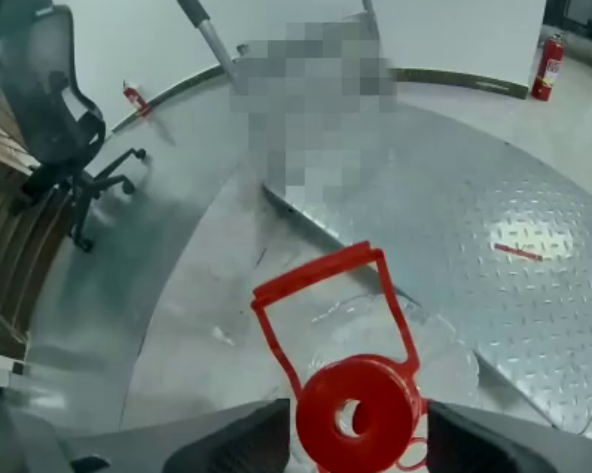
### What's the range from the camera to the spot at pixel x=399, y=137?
69 cm

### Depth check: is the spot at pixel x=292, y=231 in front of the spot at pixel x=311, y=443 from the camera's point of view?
nope

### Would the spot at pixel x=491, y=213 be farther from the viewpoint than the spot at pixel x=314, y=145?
nope

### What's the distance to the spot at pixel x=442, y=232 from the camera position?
44 cm

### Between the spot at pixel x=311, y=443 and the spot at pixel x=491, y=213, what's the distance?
58 cm

